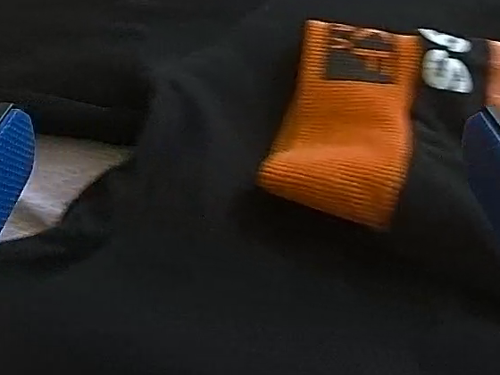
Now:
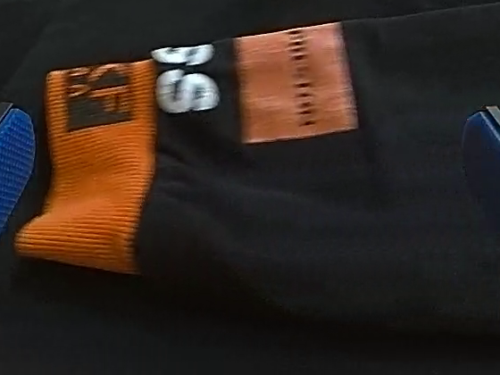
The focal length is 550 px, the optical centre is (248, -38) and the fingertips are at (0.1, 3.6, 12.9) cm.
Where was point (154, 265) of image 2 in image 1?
[402, 223]
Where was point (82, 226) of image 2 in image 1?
[341, 168]
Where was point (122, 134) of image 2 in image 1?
[384, 94]
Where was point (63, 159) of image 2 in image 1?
[312, 104]
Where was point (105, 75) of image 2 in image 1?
[370, 38]
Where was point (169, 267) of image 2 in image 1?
[417, 227]
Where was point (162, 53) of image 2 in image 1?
[428, 33]
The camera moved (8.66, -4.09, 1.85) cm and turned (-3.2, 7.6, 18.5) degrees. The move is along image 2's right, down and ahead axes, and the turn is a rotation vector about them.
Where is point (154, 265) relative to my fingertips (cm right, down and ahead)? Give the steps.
Match in image 1: (402, 223)
Lens distortion: too large to triangulate
Depth by eye ≈ 16.0 cm
Right of the camera ≈ -3.1 cm
Down from the camera ≈ 10.0 cm
From the fingertips = (right, down, depth) − fingertips = (-3.1, 10.0, 16.0) − (0.1, 3.6, 12.9) = (-3.2, 6.4, 3.1) cm
Between the fingers? no
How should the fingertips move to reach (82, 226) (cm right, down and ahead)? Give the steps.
Match in image 1: (341, 168)
Lens distortion: too large to triangulate
Depth by eye ≈ 17.2 cm
Right of the camera ≈ -5.9 cm
Down from the camera ≈ 9.4 cm
From the fingertips = (right, down, depth) − fingertips = (-5.9, 9.4, 17.2) − (0.1, 3.6, 12.9) = (-6.0, 5.8, 4.3) cm
Between the fingers? no
